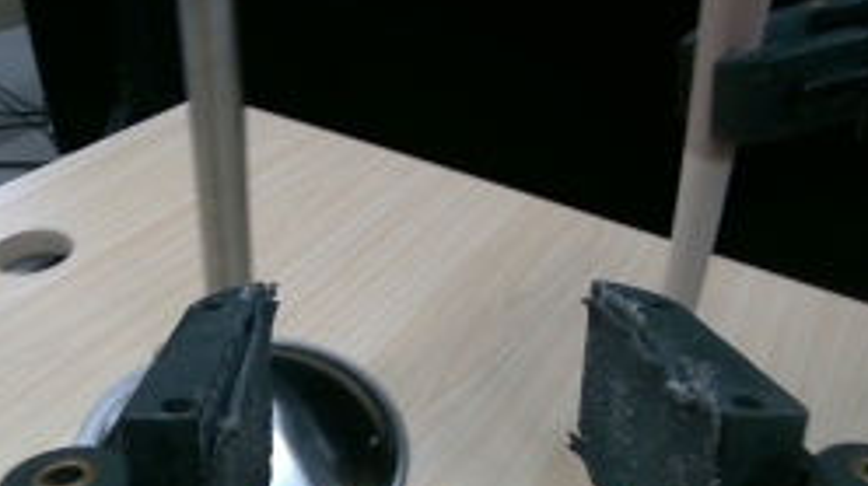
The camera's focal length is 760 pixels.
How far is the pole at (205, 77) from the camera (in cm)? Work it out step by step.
True size ≈ 1.7 cm
Edge pixels: (184, 79), (240, 75)
Apparent size = √((240 - 184)² + (79 - 75)²) = 56 px
Depth = focal length × true size / apparent size = 760 × 1.7 / 56 = 23.1 cm
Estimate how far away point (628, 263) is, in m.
0.487
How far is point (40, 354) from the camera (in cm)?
38.4
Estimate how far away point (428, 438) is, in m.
0.355
